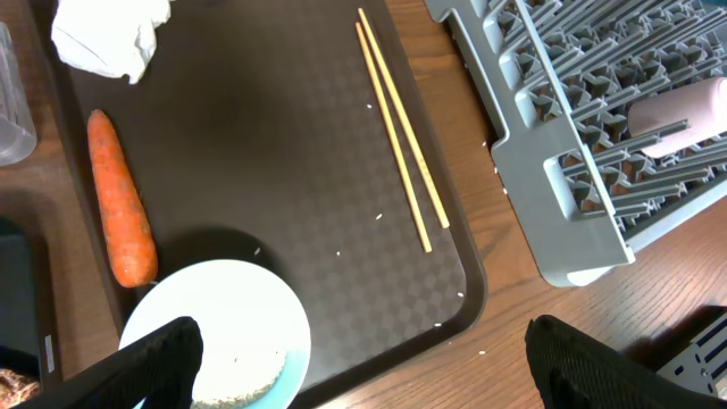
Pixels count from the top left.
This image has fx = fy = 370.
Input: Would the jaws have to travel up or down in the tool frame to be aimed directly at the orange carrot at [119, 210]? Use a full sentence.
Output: For pointing at the orange carrot at [119, 210], the required vertical shift in the gripper frame is down.
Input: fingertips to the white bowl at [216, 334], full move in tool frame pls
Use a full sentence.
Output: Measured from the fingertips in the end effector's frame, the white bowl at [216, 334] lies 11.1 cm to the left, 13.5 cm down and 13.2 cm forward.
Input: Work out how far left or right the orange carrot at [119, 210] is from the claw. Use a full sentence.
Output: The arm's lateral step to align the jaws with the orange carrot at [119, 210] is 17.4 cm to the left.
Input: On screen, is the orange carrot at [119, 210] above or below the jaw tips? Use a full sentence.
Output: In the picture, the orange carrot at [119, 210] is above the jaw tips.
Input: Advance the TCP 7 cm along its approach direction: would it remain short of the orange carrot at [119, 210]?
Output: yes
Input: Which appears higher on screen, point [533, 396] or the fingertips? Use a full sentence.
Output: The fingertips are higher in the photo.
